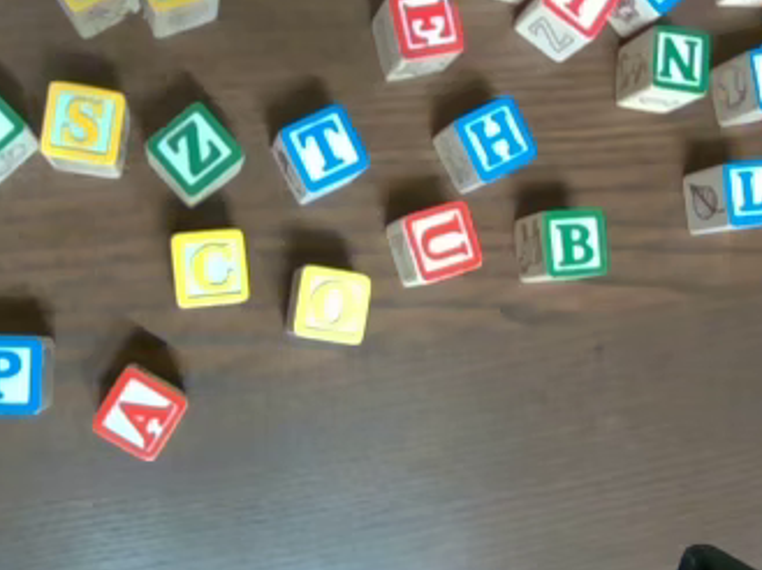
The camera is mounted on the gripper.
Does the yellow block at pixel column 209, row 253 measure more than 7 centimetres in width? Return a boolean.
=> false
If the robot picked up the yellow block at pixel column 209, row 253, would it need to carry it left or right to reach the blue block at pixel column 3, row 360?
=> left
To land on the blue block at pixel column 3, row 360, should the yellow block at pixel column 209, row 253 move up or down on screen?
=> down
